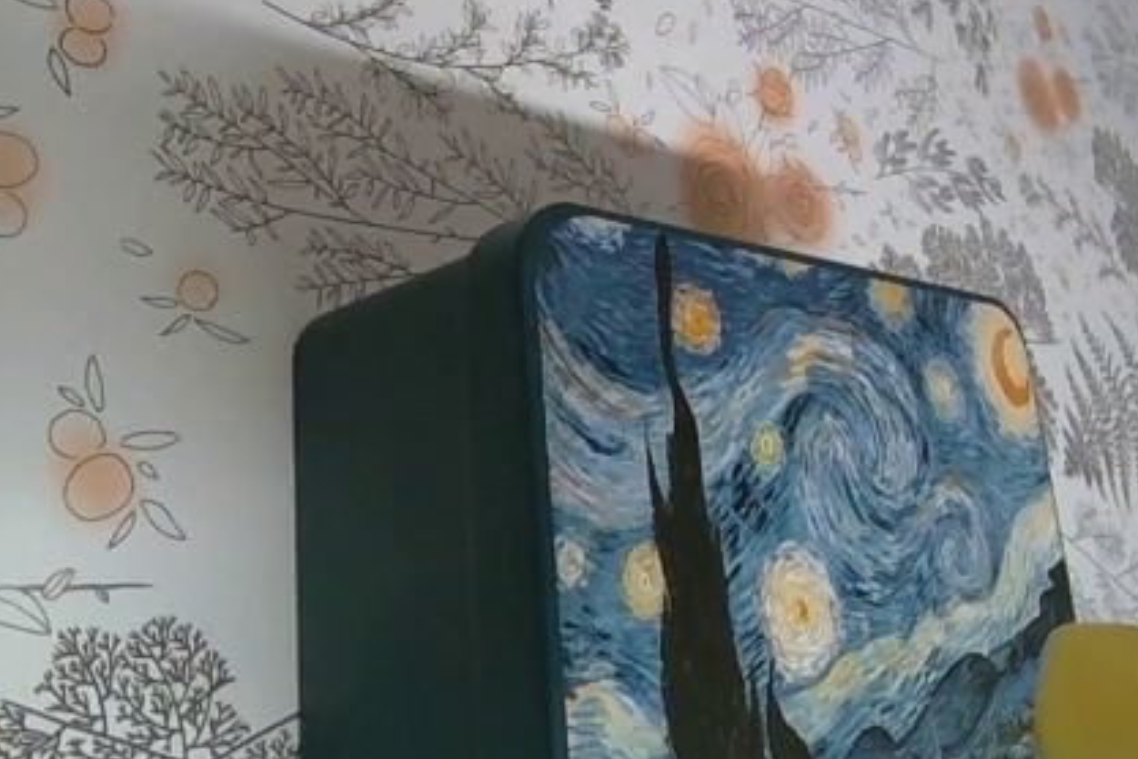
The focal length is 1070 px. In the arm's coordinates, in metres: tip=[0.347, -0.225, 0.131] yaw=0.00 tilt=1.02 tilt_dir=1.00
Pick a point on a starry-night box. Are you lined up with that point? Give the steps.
Starry-night box: at (784, 563)
Going straight down, the gripper lands at: (56, 681)
Error right in the picture ≈ 0.098 m
Error up in the picture ≈ 0.018 m
Picture right, in the arm's axes = (cos(yaw), sin(yaw)) = (cos(0.00), sin(0.00)) = (1.000, 0.000)
Picture up, in the arm's axes = (-sin(yaw), cos(yaw)) = (0.000, 1.000)
Move = error right · picture right + error up · picture up = 0.098 · (1.000, 0.000) + 0.018 · (0.000, 1.000) = (0.098, 0.018) m
Goal = tip + move = (0.347, -0.225) + (0.098, 0.018) = (0.445, -0.207) m
Distance to move = √(0.098² + 0.018²) = 0.100 m
Lined up (within 0.02 m)? 0.100 ≥ 0.02, so no
